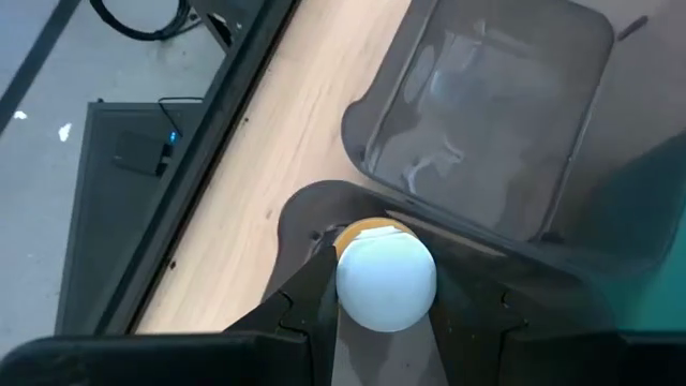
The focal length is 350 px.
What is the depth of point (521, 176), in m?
0.217
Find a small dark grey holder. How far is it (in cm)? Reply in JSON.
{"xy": [311, 214], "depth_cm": 14.6}
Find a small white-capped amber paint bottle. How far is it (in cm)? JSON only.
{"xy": [387, 276], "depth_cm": 8.9}
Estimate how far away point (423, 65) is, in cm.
22.9
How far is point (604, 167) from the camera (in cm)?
21.5
